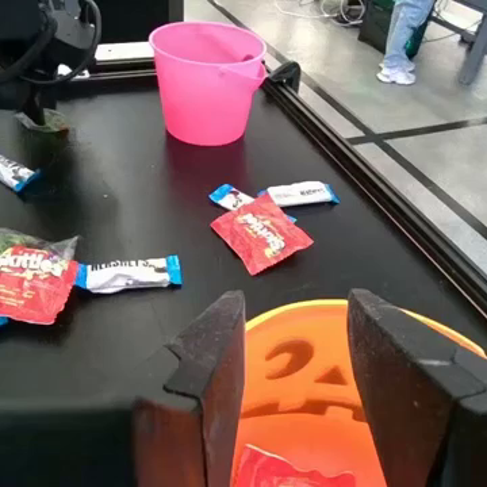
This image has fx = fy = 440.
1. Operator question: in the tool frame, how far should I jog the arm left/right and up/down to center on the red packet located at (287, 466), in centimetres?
Go 1.2 centimetres right and 18.7 centimetres down.
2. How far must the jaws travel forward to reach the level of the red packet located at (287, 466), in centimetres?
That'd be 12.3 centimetres.
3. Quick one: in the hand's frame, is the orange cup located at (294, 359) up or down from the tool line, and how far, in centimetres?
Go 9.8 centimetres down.
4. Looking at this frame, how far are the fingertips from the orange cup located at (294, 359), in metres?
That's about 0.153 metres.
